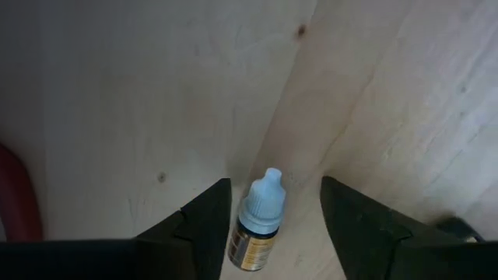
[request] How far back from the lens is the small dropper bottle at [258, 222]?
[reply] 9.2 cm.
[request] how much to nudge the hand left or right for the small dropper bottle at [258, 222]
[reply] Left by 0.7 cm.
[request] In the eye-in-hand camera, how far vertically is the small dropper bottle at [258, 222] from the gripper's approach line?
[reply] Down by 0.3 cm.
